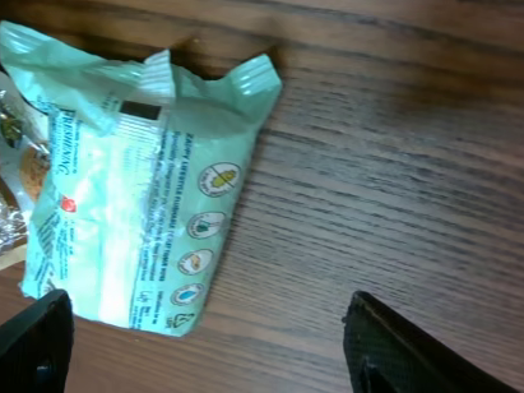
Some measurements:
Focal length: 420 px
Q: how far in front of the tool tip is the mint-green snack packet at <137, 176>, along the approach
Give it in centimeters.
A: 2.9 centimeters
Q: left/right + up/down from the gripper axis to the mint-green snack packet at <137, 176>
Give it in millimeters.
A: 19 millimeters to the left, 20 millimeters up
